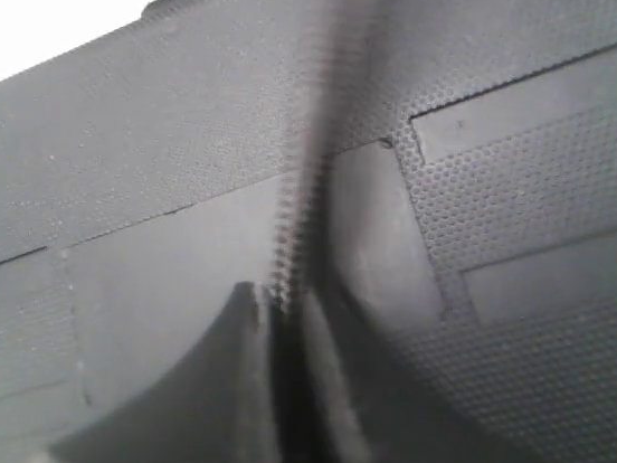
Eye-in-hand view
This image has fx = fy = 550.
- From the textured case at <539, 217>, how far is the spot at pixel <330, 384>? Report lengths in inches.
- They're about 2.6in apart.
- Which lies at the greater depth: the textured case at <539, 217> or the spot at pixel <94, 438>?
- I'd go with the textured case at <539, 217>.
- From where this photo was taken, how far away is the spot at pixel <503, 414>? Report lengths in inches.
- Maybe 4.6in.
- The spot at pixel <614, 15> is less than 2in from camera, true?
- no
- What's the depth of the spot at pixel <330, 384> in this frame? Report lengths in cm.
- It's 7.7cm away.
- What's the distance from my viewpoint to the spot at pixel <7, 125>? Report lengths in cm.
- That's 16.3cm.
